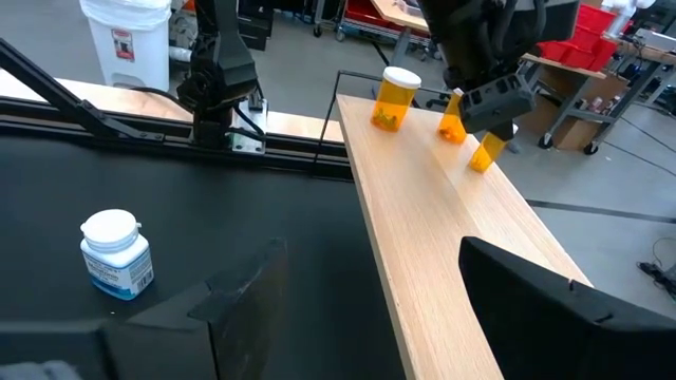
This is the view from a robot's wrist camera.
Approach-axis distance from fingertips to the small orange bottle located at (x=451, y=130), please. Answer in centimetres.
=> Looks like 34.3 cm.
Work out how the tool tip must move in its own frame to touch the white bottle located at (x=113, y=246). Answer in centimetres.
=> It's 20.7 cm left, 9.2 cm down and 16.1 cm forward in the gripper's frame.
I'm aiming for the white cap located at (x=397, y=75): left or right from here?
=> I'd say right.
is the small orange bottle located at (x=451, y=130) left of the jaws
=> No
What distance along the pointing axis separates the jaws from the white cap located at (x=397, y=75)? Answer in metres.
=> 0.320 m forward.
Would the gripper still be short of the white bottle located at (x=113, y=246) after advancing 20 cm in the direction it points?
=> No
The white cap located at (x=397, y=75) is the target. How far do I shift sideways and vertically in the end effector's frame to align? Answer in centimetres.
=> The in-plane displacement from the gripper axis to the white cap located at (x=397, y=75) amounts to 5.6 cm right and 4.3 cm up.
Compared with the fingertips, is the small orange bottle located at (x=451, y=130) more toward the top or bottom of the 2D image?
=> The small orange bottle located at (x=451, y=130) is closer to the top edge than the fingertips.
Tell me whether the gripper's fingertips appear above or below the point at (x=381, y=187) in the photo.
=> The gripper's fingertips appear below the point at (x=381, y=187) in the photo.
